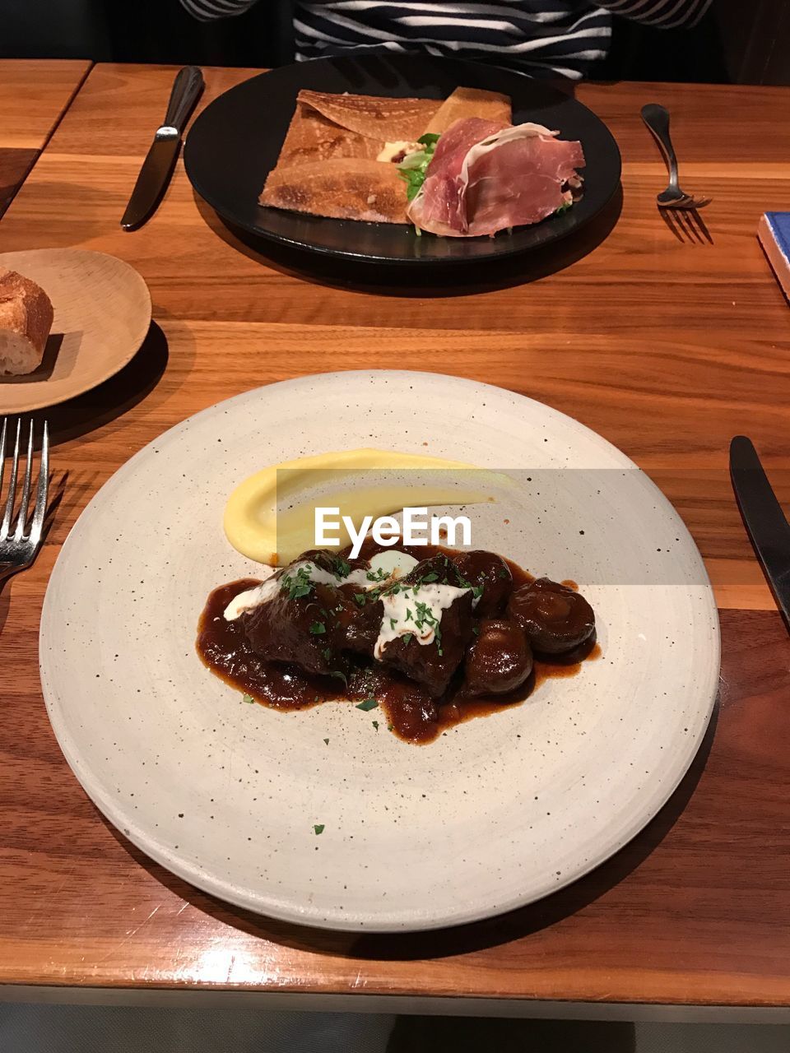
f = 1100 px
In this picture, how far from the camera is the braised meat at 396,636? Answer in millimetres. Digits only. 461
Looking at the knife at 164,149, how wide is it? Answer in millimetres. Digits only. 18
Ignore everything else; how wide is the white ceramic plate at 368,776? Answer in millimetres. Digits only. 280
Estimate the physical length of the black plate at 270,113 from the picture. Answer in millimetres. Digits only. 276
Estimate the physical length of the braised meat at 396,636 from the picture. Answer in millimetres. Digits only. 169
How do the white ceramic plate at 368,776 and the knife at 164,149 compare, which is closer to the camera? white ceramic plate
